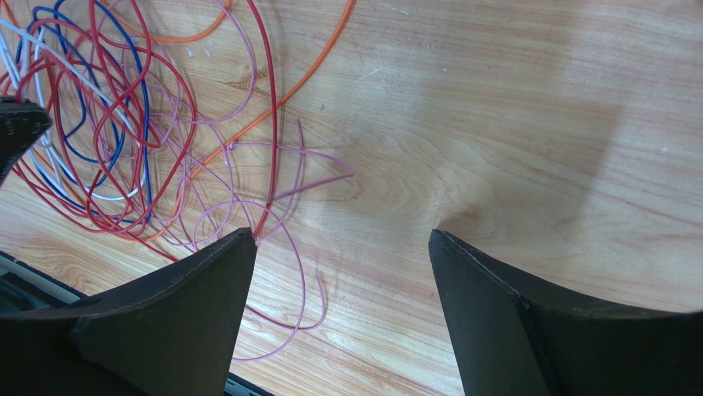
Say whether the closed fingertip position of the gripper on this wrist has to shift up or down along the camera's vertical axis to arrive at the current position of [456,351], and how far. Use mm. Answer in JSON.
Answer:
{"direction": "down", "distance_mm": 37}

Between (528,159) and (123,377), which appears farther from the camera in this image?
(528,159)

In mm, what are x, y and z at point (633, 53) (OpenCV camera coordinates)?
(86, -43, 105)

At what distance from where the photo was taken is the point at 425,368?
0.591ft

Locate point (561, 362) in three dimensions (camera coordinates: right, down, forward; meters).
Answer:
(0.038, 0.030, 0.063)

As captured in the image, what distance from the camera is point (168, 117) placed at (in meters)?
0.189

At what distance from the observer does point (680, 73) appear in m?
0.103

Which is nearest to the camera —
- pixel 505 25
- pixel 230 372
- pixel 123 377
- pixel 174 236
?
pixel 123 377

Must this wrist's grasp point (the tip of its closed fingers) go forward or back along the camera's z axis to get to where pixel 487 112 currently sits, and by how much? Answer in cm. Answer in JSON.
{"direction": "back", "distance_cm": 2.2}

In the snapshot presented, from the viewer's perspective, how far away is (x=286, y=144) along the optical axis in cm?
16.6

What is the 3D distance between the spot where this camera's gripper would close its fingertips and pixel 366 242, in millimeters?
21

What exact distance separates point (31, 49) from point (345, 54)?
20.6cm

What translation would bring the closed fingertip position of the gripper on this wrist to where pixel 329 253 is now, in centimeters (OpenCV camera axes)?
(-0.8, 1.1, 2.8)

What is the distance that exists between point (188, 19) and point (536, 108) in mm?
154

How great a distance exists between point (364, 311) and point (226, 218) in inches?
3.60

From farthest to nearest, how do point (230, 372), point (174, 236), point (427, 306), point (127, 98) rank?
point (230, 372), point (174, 236), point (127, 98), point (427, 306)

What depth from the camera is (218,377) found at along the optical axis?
10.8 cm

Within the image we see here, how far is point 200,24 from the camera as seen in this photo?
6.34 inches

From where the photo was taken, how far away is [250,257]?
142 mm

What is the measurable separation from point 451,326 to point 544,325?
66 mm

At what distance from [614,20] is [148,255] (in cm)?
27.1

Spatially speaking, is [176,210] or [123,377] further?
[176,210]

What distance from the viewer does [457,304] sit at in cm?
12.1

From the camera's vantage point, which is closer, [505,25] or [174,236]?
[505,25]

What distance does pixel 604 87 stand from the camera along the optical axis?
11.1 cm

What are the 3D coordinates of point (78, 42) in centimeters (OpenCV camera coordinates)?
(-15.0, -8.6, 19.6)

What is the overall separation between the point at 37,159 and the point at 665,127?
0.355 meters
